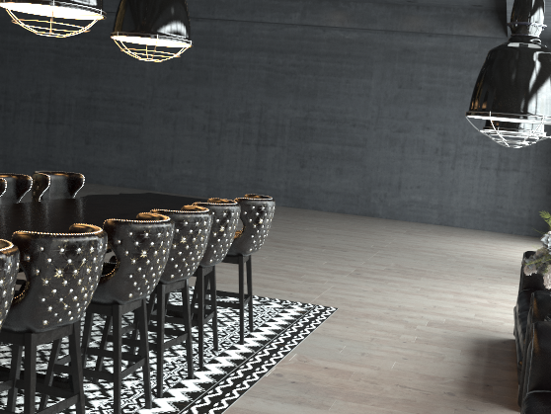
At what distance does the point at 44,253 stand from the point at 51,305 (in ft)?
0.77

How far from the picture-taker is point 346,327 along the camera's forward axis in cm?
746

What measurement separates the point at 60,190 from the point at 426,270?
18.4 ft

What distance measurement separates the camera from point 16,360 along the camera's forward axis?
13.7 feet

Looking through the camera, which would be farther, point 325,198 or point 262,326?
point 325,198

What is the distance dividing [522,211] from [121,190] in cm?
832

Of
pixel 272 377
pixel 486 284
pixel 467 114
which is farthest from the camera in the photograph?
pixel 486 284

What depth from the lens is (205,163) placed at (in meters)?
19.0

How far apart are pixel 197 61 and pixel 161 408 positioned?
48.1 feet

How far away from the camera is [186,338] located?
544 cm

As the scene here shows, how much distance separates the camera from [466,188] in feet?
57.7

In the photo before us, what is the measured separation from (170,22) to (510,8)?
8.62m

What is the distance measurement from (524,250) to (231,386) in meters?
10.3

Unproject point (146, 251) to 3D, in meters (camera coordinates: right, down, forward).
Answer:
(-0.65, 0.22, 4.40)

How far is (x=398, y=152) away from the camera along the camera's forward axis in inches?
705

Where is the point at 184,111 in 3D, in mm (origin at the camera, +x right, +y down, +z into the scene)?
(-1987, -2085, 19049)

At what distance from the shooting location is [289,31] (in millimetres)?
18334

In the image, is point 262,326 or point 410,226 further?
point 410,226

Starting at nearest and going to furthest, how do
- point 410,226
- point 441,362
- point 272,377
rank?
1. point 272,377
2. point 441,362
3. point 410,226

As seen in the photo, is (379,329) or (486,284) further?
(486,284)

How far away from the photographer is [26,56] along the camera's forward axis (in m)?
20.0

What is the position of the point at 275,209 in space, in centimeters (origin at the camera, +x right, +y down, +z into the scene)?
(1, 6, 1766)

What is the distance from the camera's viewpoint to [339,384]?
18.8ft
